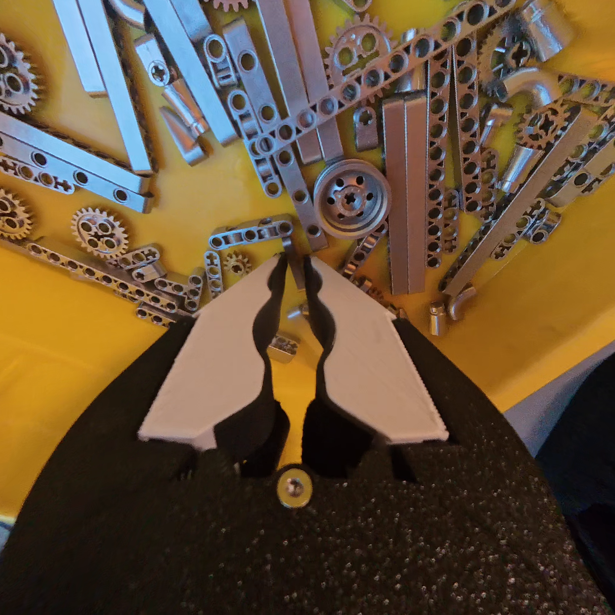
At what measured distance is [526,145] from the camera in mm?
117

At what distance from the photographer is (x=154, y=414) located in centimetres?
6.8

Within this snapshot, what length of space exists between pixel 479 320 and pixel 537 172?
0.227 feet

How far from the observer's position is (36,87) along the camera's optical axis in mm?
105

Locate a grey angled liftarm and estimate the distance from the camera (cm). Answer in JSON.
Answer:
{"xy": [251, 234], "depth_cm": 14.0}

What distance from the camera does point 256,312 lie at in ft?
0.32

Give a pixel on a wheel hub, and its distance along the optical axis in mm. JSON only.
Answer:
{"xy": [350, 198], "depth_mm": 127}

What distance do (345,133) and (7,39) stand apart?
0.12 m

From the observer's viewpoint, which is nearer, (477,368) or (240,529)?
(240,529)

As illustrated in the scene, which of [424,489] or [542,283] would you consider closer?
[424,489]

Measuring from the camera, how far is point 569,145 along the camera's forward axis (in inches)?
4.57

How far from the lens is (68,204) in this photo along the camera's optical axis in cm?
13.7

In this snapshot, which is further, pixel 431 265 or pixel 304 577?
pixel 431 265

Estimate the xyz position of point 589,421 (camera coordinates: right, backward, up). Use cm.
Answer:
(18.2, -21.0, -7.2)

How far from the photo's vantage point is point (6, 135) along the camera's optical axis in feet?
0.37

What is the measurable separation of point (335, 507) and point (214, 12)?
14.2 centimetres

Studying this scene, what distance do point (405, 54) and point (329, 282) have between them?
7.5 cm

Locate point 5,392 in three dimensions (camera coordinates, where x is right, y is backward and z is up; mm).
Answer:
(-111, -113, -31)

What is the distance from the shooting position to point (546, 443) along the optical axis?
0.799 feet

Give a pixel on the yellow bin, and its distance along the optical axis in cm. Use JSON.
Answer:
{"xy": [51, 342], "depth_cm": 13.2}
